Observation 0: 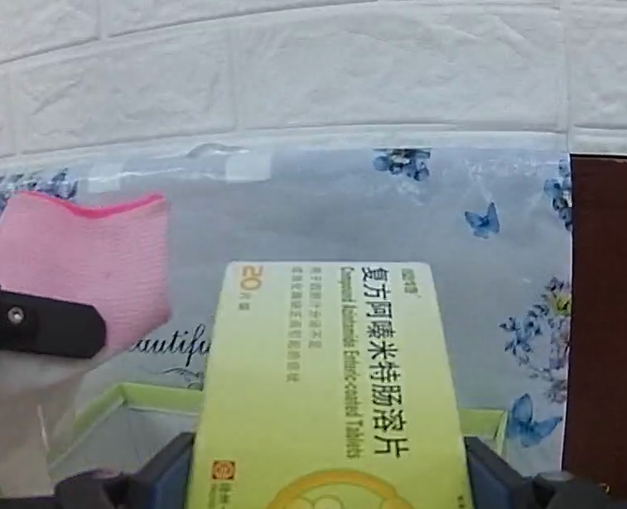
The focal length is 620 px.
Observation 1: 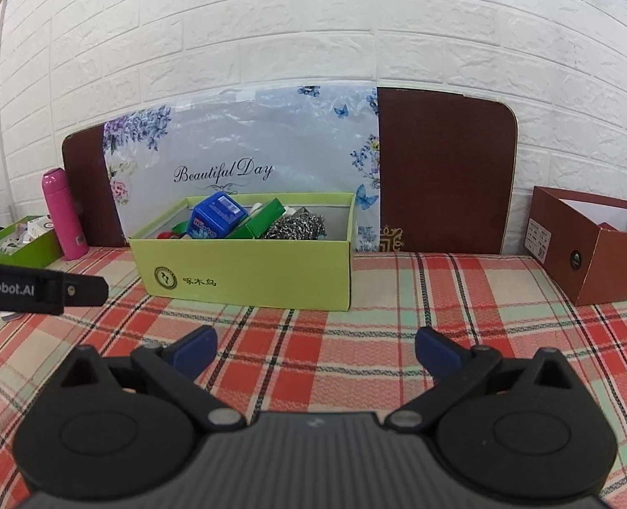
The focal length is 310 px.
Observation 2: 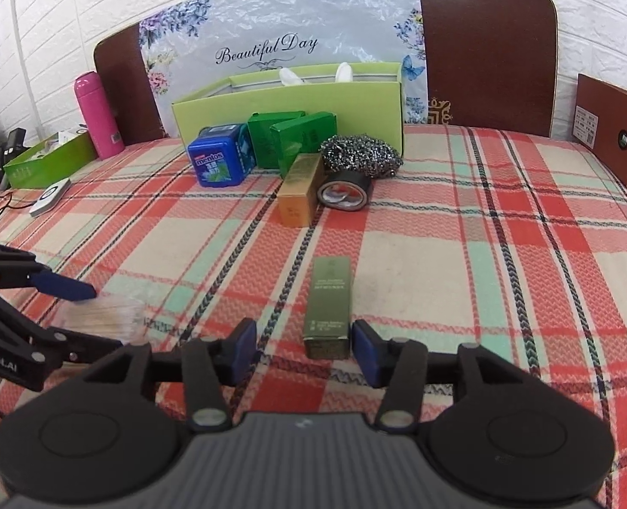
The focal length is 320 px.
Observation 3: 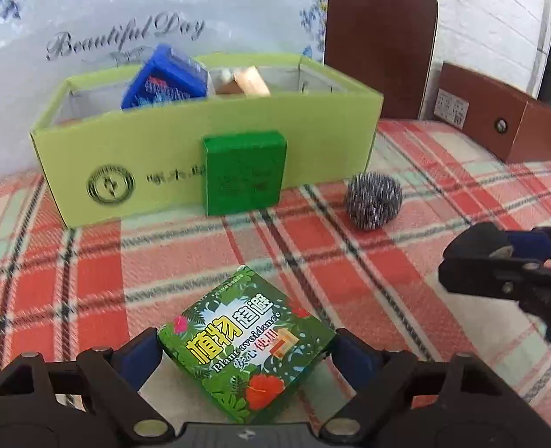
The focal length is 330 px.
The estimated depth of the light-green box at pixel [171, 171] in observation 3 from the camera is 0.231 metres.
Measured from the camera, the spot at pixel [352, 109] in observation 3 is 0.257 metres away.
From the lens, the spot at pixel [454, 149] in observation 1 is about 0.389 metres away.
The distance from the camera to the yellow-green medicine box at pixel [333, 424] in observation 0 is 0.131 metres.
